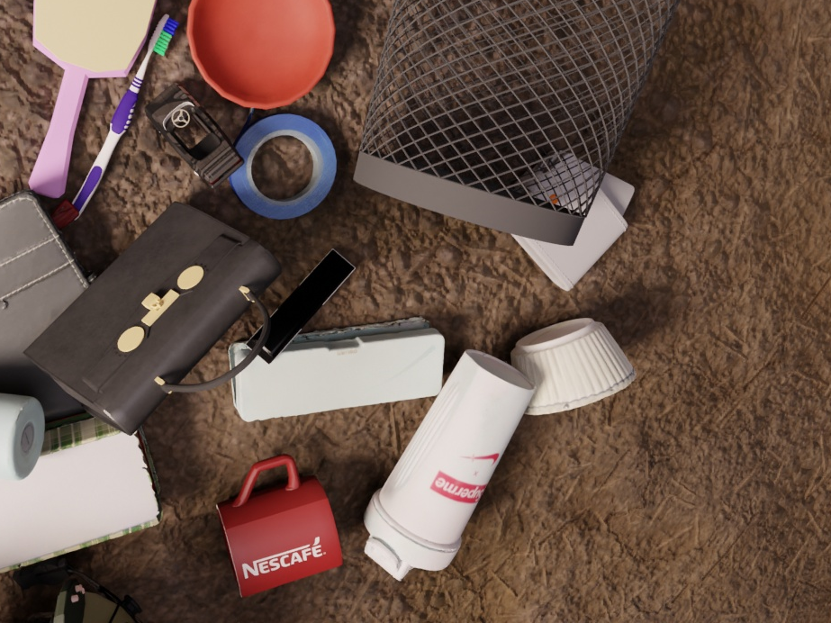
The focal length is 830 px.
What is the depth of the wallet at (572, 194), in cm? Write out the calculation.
Endpoints: (631, 184), (546, 276)
Actual span ~ 12.0 cm
Apparent span = sqrt((631 - 546)**2 + (276 - 184)**2) = 125 px
Depth = focal length * actual span / apparent span = 830 * 12.0 / 125 = 79.7 cm
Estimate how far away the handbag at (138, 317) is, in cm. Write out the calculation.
Endpoints: (88, 412), (258, 242)
Actual span ~ 17.9 cm
Apparent span = sqrt((258 - 88)**2 + (412 - 242)**2) = 240 px
Depth = focal length * actual span / apparent span = 830 * 17.9 / 240 = 61.9 cm
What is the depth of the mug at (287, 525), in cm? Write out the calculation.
Endpoints: (258, 461), (297, 580)
Actual span ~ 11.6 cm
Apparent span = sqrt((297 - 258)**2 + (580 - 461)**2) = 125 px
Depth = focal length * actual span / apparent span = 830 * 11.6 / 125 = 77.0 cm
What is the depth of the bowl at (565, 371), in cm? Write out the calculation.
Endpoints: (526, 410), (635, 378)
Actual span ~ 10.9 cm
Apparent span = sqrt((635 - 526)**2 + (410 - 378)**2) = 114 px
Depth = focal length * actual span / apparent span = 830 * 10.9 / 114 = 79.4 cm
